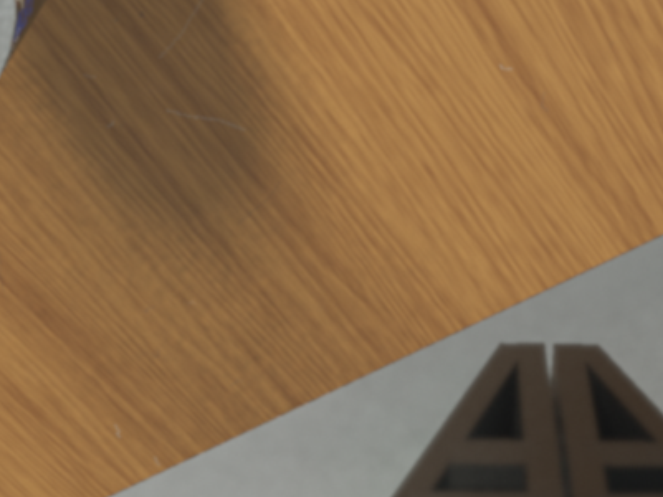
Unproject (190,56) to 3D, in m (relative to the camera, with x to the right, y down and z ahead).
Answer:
(-0.037, -0.051, 0.344)

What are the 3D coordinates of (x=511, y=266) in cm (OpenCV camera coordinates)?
(5.3, 0.5, 37.5)

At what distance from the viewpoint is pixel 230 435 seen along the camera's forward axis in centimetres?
42.2

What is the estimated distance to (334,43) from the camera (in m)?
0.338

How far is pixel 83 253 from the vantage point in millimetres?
384

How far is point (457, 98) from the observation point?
345 millimetres

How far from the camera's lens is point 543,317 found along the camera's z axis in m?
1.353

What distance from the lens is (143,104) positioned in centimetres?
35.3

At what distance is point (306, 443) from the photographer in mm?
1481

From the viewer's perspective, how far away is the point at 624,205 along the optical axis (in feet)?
1.182

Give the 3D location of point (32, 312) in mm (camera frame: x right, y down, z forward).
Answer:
(-89, 19, 398)

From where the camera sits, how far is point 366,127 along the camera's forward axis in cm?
35.2
